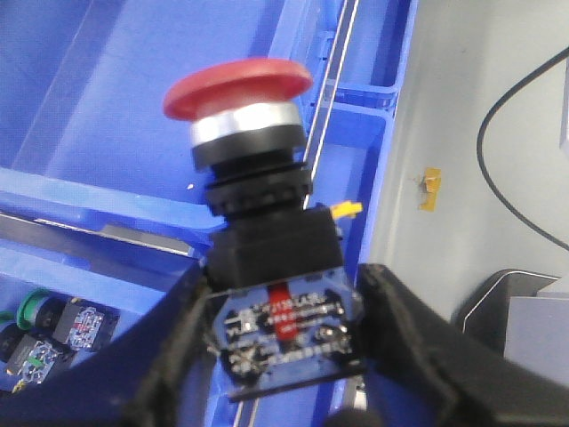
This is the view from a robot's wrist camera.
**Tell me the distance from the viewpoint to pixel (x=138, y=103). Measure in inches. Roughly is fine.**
19 inches

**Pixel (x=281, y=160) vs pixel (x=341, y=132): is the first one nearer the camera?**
yep

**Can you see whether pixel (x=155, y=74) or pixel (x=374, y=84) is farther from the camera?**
pixel (x=374, y=84)

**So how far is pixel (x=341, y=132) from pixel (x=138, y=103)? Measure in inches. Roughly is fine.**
23 inches

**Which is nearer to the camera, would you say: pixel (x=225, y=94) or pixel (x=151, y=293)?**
pixel (x=225, y=94)

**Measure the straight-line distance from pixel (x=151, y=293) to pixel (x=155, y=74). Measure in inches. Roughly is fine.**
13 inches

